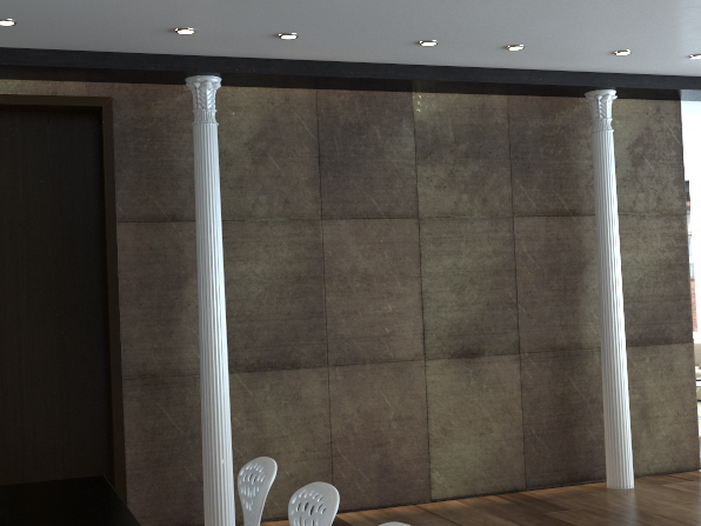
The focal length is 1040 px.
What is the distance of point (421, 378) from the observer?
24.1 feet

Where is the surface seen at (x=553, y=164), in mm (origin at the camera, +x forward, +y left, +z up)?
(7760, -1518, 738)

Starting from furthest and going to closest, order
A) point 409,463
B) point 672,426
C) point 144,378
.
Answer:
point 672,426
point 409,463
point 144,378

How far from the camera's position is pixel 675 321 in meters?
8.05

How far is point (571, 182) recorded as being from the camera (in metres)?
7.80

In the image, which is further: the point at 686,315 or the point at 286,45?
the point at 686,315

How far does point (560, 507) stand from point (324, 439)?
1.65 meters

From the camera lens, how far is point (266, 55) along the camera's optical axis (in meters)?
6.55

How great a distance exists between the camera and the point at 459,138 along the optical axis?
751 centimetres

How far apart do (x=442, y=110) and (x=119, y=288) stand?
2609mm

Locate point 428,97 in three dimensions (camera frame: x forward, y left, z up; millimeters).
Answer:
(7451, -561, 1187)

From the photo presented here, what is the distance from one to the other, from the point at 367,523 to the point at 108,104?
3166 mm

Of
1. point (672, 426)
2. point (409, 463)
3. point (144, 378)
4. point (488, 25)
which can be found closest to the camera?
point (488, 25)

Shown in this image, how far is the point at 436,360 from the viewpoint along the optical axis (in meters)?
7.38

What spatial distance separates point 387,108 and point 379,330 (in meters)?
1.56

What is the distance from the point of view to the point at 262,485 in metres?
3.94

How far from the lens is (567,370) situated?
25.3 ft

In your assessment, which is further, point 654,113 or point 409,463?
point 654,113

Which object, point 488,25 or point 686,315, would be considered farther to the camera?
point 686,315

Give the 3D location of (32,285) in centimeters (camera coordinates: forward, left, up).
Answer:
(673, 204, -14)

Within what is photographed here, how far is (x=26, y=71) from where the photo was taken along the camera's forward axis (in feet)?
20.6

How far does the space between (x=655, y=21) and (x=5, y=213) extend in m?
4.18

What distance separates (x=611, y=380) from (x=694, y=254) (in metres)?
8.03
